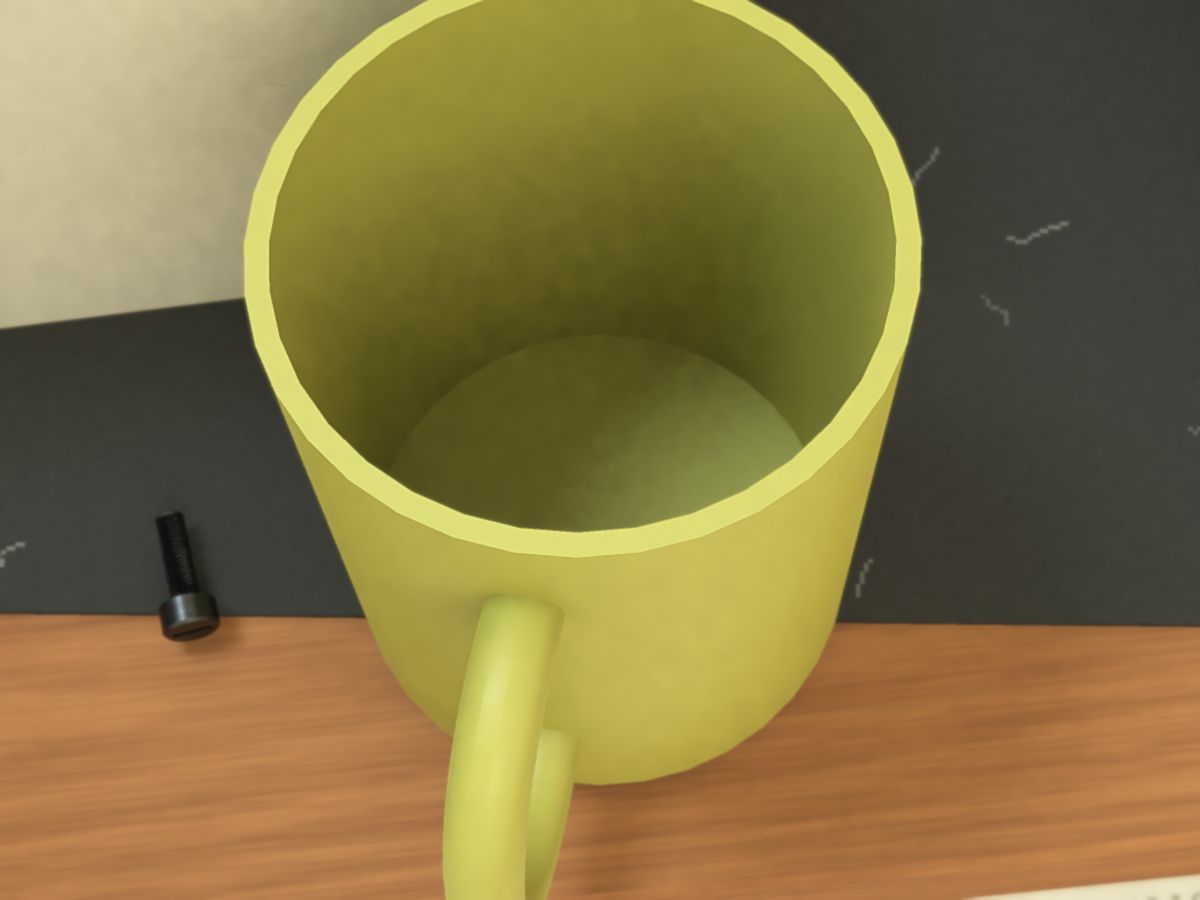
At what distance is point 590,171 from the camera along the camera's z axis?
0.956 feet

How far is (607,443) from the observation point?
0.331 meters

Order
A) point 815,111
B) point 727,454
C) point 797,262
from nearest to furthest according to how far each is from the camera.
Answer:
1. point 815,111
2. point 797,262
3. point 727,454

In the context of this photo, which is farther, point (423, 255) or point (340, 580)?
point (340, 580)

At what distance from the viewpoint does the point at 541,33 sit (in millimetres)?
259

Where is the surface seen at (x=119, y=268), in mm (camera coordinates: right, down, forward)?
(-83, -31, 335)

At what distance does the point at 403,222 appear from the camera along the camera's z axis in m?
0.282

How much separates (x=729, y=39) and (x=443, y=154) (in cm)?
4.7

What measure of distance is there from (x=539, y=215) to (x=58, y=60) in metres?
0.074

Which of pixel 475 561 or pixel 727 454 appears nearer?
pixel 475 561

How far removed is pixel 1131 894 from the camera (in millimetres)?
1226

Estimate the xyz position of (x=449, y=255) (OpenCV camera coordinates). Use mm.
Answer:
(-23, -30, 300)

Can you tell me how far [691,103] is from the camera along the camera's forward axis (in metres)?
0.270

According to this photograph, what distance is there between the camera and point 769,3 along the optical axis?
0.373 meters

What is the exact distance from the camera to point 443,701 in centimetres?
29.6

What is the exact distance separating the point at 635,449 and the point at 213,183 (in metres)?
0.082

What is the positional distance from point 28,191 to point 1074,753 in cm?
19.0
